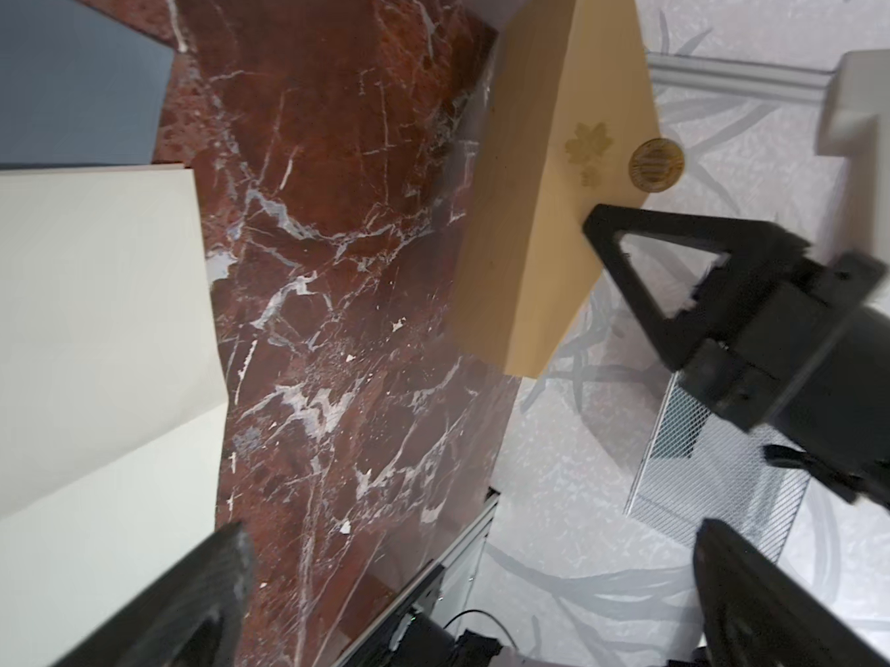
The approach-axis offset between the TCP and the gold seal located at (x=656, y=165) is 15.3 cm.
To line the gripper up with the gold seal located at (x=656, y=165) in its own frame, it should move 8.9 cm to the right and 4.3 cm up.
